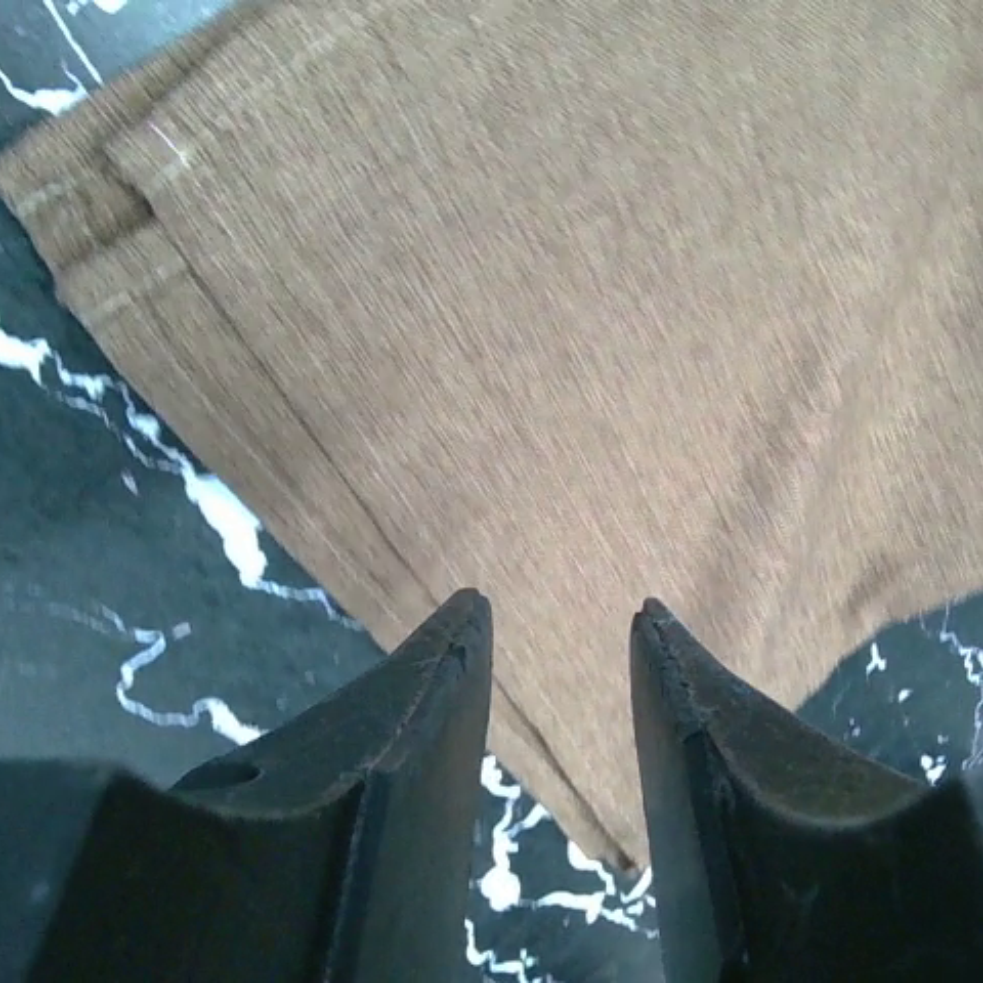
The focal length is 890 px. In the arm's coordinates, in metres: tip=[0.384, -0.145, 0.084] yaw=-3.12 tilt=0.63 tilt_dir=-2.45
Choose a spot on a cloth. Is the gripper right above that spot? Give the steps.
Cloth: at (619, 297)
Where the gripper would land: (420, 463)
Error right in the image: about 0.050 m
Error up in the image: about 0.031 m
Image right, in the arm's axes = (cos(yaw), sin(yaw)) = (cos(-3.12), sin(-3.12)) = (-1.000, -0.022)
Image up, in the arm's axes = (-sin(yaw), cos(yaw)) = (0.022, -1.000)
Move = error right * image right + error up * image up = 0.050 * (-1.000, -0.022) + 0.031 * (0.022, -1.000) = (-0.049, -0.032) m
Target = tip + move = (0.384, -0.145) + (-0.049, -0.032) = (0.335, -0.177) m
Distance to move = sqrt((-0.049)^2 + (-0.032)^2) = 0.059 m
Lined up (within 0.02 m)? 0.059 >= 0.02, so no
